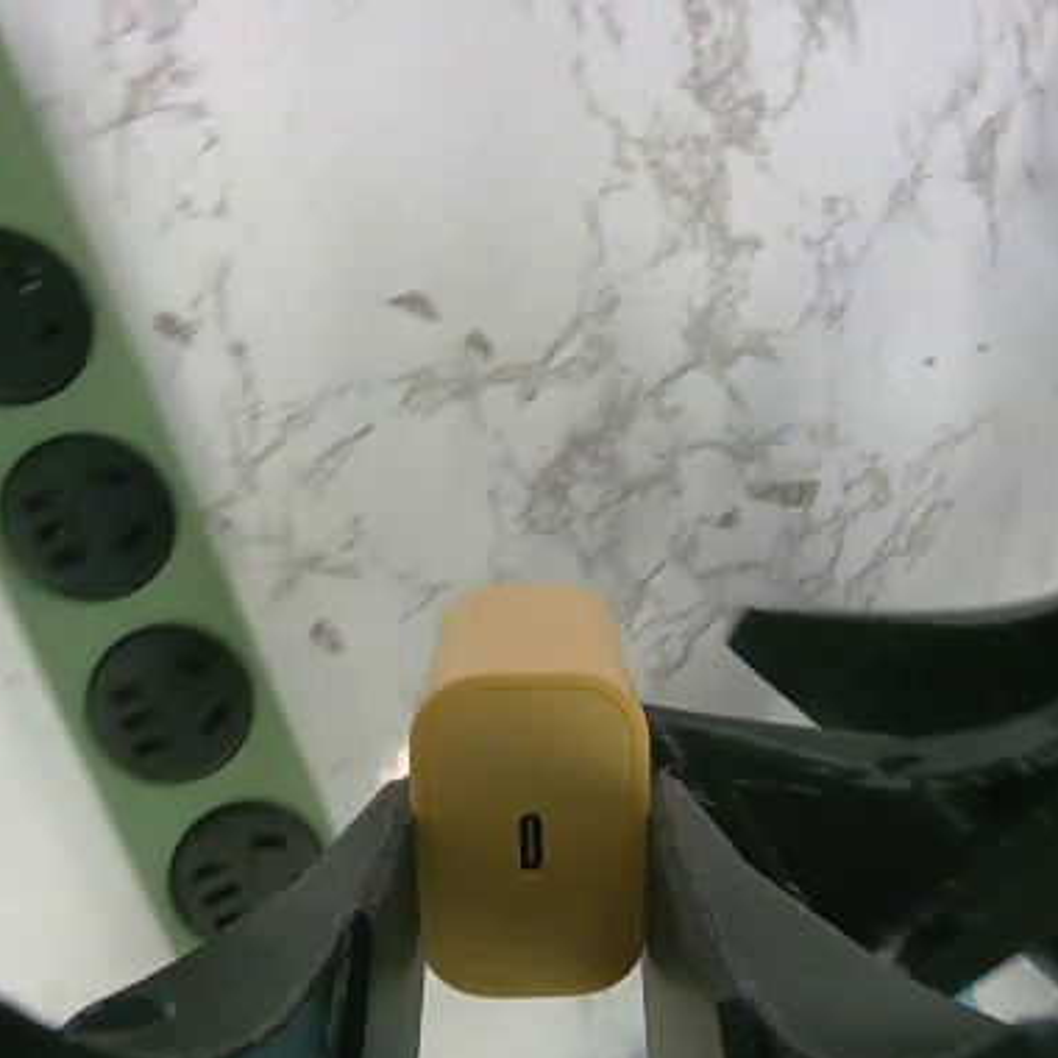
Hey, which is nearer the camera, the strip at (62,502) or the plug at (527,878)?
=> plug
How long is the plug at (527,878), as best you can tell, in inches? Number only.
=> 2.2
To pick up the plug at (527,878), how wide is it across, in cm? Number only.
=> 2.8
